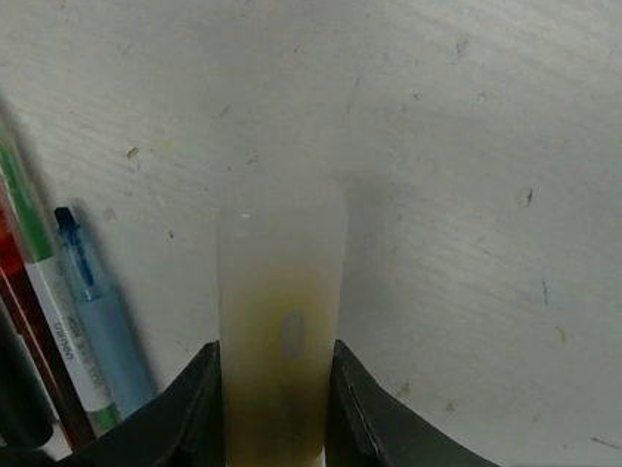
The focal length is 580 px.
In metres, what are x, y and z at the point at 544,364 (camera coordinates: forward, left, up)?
(0.166, -0.066, -0.037)

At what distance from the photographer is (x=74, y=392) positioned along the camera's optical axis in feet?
0.549

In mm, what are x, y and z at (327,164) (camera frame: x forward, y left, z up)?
(148, -4, 17)

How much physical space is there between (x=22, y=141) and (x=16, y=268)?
0.114 feet

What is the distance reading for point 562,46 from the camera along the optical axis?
137mm

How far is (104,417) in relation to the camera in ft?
0.553

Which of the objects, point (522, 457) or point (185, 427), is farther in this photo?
point (522, 457)

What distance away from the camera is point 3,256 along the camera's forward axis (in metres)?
0.152

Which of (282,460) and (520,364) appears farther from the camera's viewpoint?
(520,364)

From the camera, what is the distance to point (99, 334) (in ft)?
0.518

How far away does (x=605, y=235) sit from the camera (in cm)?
15.2

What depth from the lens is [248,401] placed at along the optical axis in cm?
12.1

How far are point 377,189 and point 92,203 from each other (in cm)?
7.6

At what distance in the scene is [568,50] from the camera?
0.450 feet

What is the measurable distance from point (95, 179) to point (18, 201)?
0.020 metres

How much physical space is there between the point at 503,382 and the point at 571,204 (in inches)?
2.13

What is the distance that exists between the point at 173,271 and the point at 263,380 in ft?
0.172

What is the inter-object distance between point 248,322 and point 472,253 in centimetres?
6.6

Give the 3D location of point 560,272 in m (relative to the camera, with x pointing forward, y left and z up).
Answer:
(0.156, -0.066, -0.010)

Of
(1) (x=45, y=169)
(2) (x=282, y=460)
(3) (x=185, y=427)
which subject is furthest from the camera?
(1) (x=45, y=169)

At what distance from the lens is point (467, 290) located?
15.9 cm

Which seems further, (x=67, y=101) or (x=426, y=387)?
(x=426, y=387)

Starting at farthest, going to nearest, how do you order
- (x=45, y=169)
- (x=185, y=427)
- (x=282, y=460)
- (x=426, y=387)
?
(x=426, y=387)
(x=45, y=169)
(x=282, y=460)
(x=185, y=427)
